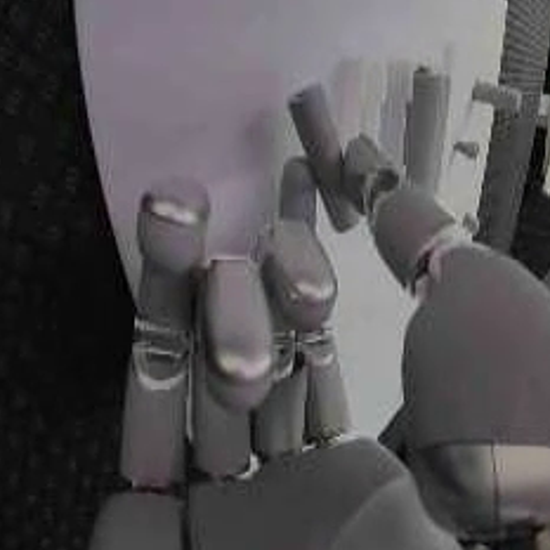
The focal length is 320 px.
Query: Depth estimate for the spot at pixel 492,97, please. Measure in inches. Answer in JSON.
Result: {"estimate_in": 8.0}
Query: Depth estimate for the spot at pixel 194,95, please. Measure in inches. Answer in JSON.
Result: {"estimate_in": 4.1}
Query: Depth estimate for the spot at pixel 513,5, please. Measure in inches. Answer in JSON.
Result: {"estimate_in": 9.6}
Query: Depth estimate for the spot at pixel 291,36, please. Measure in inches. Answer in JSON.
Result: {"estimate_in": 4.6}
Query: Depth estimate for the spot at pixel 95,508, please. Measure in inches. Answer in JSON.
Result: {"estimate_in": 5.1}
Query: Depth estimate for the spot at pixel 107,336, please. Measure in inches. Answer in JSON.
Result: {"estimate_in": 4.6}
